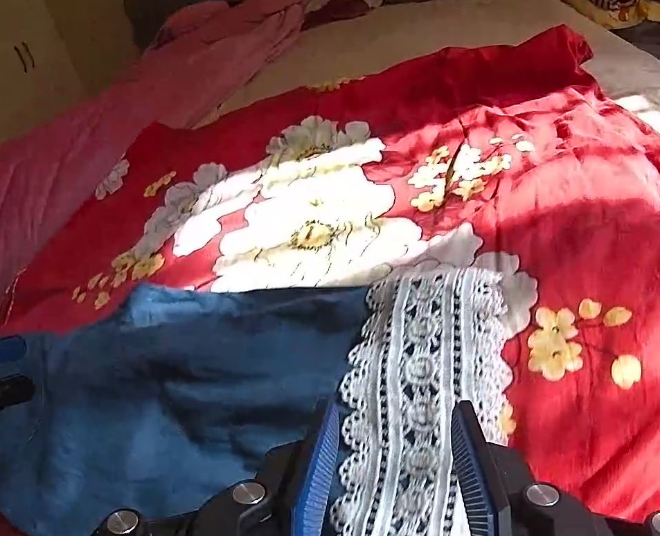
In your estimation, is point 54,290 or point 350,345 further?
point 54,290

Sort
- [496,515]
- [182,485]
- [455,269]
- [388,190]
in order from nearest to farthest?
[496,515]
[182,485]
[455,269]
[388,190]

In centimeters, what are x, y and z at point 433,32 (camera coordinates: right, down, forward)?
(22.6, -57.6, 89.6)

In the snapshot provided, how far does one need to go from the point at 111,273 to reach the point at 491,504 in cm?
45.8

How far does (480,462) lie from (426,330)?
0.420 feet

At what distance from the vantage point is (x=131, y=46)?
7.363ft

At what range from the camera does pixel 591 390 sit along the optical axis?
161 millimetres

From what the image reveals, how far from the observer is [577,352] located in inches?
7.15

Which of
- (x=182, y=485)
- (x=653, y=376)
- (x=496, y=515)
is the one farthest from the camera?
(x=182, y=485)

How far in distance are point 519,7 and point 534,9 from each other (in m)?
0.057

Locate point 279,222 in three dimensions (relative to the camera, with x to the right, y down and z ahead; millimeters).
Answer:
(-45, -40, 377)

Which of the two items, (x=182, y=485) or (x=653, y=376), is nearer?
(x=653, y=376)

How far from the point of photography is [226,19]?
1316mm

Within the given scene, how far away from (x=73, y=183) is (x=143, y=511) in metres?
0.660

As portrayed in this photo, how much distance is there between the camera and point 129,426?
23.7cm

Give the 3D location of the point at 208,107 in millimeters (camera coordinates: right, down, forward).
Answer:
(-286, -369, 905)

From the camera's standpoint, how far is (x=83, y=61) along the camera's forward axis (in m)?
2.371

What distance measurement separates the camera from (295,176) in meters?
0.428

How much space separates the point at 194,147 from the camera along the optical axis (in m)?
0.631

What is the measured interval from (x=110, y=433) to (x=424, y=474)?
206 millimetres

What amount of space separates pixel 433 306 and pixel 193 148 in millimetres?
533

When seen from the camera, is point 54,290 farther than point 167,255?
Yes

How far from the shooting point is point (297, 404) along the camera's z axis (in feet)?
0.716
